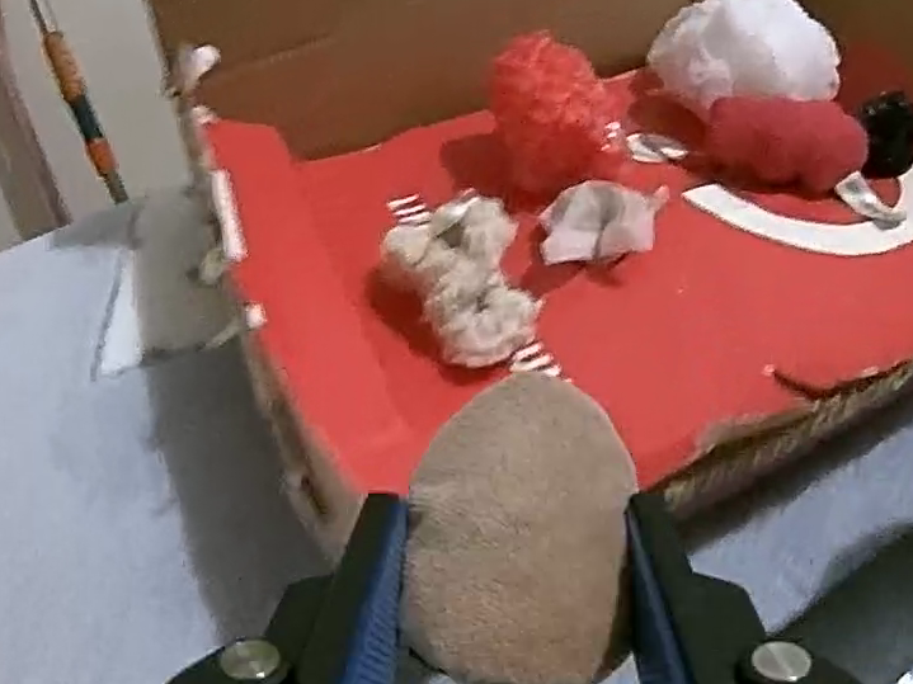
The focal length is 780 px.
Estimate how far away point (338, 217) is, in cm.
32.4
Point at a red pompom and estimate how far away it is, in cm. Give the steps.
Location: (556, 122)
Edges: (497, 127), (606, 94)
Apparent span = sqrt((606 - 497)^2 + (127 - 94)^2) = 114 px
Physical span: about 4.7 cm
Distance from the camera = focal length * physical span / apparent span = 780 * 4.7 / 114 = 32.2 cm
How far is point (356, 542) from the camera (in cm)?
10.3
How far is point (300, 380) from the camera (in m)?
0.217
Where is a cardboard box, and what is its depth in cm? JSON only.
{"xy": [358, 1], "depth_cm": 33.1}
